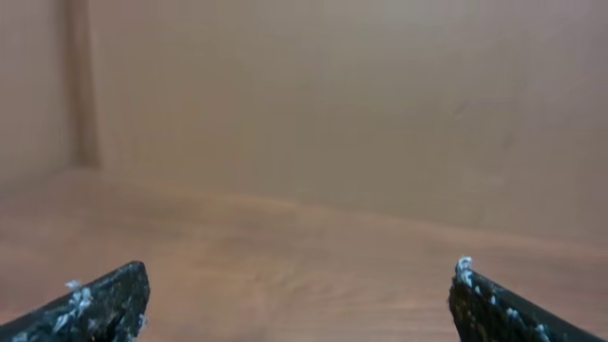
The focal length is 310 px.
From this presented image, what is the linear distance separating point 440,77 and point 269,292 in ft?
1.53

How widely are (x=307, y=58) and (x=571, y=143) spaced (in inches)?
20.40

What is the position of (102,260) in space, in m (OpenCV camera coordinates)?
(-0.267, 0.118, 0.403)

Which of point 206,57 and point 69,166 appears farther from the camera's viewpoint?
point 69,166

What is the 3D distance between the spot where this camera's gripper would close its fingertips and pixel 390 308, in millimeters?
335

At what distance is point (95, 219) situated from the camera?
489mm

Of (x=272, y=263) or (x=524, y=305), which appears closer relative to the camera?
(x=524, y=305)

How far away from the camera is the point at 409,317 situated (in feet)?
1.21

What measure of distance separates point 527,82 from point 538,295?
0.36m

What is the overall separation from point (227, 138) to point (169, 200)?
165 millimetres

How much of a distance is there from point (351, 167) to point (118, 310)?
0.57m

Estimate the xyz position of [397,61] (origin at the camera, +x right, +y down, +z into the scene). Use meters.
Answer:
(0.167, -0.199, 0.555)

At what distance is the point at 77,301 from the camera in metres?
0.07

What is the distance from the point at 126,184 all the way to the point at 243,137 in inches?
9.95

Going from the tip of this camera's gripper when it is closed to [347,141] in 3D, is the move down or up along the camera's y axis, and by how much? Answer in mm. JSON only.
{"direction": "up", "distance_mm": 93}

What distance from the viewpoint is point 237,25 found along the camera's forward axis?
0.56 m

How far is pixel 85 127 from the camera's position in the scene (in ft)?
2.17

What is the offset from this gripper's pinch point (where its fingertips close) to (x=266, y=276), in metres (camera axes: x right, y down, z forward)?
(-0.050, 0.107, 0.315)

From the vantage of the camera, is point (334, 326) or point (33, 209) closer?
point (334, 326)

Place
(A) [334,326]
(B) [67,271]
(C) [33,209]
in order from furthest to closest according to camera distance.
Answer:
(C) [33,209] → (B) [67,271] → (A) [334,326]

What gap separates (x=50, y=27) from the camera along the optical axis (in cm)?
58.6

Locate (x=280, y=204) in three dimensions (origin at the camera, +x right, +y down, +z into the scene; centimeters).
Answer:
(-4.8, 6.6, 61.2)

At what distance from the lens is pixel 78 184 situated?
59.3 cm

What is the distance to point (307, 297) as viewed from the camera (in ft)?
1.26

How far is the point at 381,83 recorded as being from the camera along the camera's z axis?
22.43 inches

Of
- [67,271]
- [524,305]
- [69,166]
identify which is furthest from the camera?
[69,166]

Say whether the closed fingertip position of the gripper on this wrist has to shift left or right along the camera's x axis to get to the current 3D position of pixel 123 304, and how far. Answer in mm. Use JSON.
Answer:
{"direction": "left", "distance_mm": 48}
